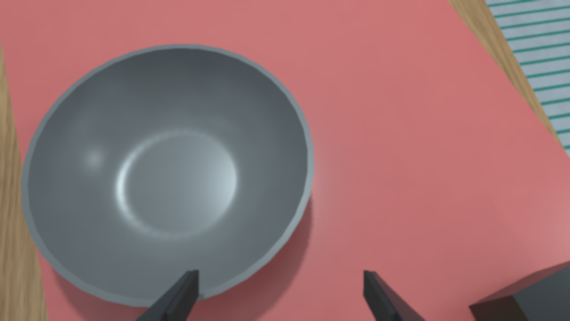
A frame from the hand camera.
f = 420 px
What's the range from the camera to pixel (342, 226)? Give it in cm.
approximately 21.8cm
Estimate, in the real 3D scene, the distance from the bowl at (166, 173) to pixel (541, 7). Give it in cm.
approximately 179.8cm
Along the viewing direction, how far away is the bowl at (166, 173)? Give it in cm.
approximately 22.3cm
